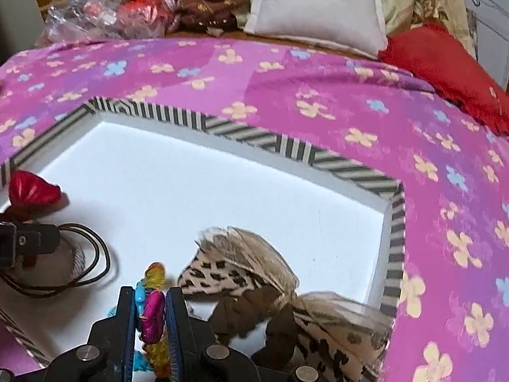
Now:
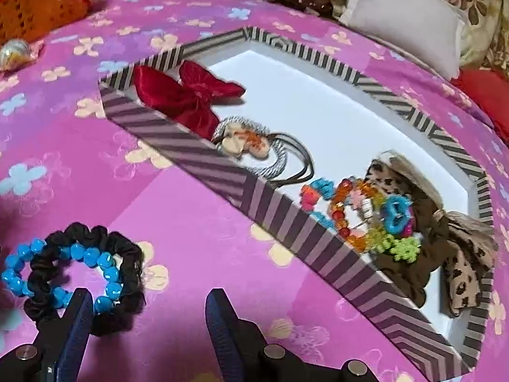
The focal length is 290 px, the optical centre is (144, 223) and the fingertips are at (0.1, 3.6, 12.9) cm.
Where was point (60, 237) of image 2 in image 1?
out of view
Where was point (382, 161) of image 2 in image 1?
[208, 241]
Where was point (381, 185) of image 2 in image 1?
[210, 271]
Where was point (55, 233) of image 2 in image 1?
out of view
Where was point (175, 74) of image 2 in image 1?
[3, 195]
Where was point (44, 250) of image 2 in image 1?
out of view
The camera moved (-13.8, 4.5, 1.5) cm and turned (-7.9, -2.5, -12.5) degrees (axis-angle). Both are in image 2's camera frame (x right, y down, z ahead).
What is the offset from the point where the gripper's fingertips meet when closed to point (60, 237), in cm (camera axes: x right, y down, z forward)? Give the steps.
Same point in image 1: out of view, so can't triangulate
Depth ≈ 15.8 cm
Right of the camera = (x - centre x) * depth / focal length = (60 - 144) * 15.8 / 290 = -4.6 cm
Down from the camera = (y - centre y) * depth / focal length = (237 - 223) * 15.8 / 290 = 0.8 cm
Offset = (right, down, depth) - fingertips = (-4.6, 0.8, 15.8) - (0.1, 3.6, 12.9) = (-4.7, -2.8, 2.9) cm
Would closing now pinch that exact spot? no
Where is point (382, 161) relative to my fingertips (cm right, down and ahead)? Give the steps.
Same point in image 1: (208, 241)
Lens distortion: too large to triangulate
Depth ≈ 16.5 cm
Right of the camera ≈ 18.6 cm
Down from the camera ≈ -4.8 cm
Offset = (right, down, depth) - fingertips = (18.6, -4.8, 16.5) - (0.1, 3.6, 12.9) = (18.5, -8.4, 3.6) cm
Would closing now pinch that exact spot? no
